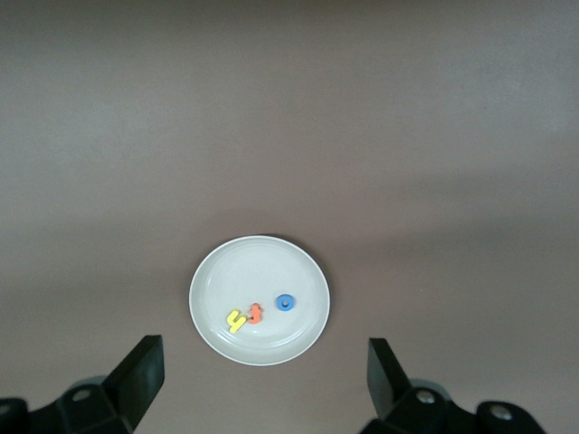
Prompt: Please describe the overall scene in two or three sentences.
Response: A round white plate rests on a plain greyish-beige surface, holding three small colourful pieces in yellow, orange and blue. Two dark gripper fingers extend into view from the lower left and lower right corners.

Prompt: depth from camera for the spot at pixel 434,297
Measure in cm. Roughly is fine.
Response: 51 cm or so.

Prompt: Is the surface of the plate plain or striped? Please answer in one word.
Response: Plain

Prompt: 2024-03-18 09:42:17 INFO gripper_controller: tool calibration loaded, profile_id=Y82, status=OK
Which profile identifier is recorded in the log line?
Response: The recorded profile identifier is Y82.

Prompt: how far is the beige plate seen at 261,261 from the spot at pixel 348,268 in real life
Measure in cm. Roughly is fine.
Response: Estimated: 13 cm.

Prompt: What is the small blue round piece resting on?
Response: On the white plate

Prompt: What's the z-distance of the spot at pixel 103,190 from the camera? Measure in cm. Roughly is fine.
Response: Its depth is about 49 cm.

